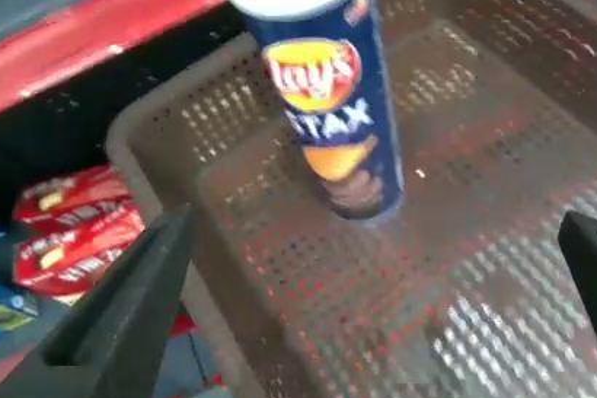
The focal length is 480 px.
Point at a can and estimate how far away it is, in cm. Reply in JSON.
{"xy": [312, 16], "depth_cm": 21.3}
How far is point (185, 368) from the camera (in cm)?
103.8
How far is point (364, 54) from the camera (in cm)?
24.4
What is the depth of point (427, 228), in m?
0.39
